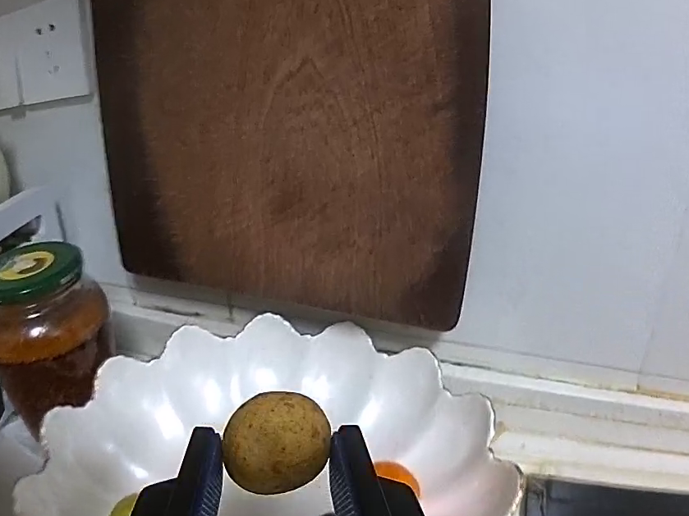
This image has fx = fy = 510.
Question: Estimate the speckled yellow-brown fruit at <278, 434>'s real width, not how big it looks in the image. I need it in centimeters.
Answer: 2.5 cm

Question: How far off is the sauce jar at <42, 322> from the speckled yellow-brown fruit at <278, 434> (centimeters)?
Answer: 24.9 cm

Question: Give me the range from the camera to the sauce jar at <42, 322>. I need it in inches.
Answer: 12.2 in

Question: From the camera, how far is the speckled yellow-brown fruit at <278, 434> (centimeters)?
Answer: 11.6 cm

